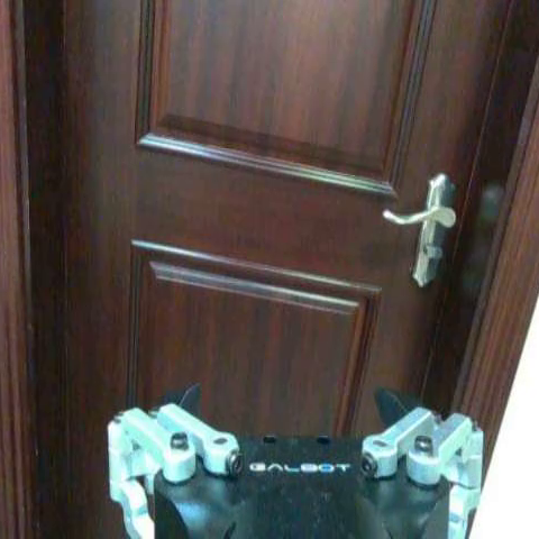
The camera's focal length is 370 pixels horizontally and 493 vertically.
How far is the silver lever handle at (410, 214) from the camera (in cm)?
59.6
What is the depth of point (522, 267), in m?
0.529
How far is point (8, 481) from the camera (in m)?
0.604
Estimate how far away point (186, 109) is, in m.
0.592
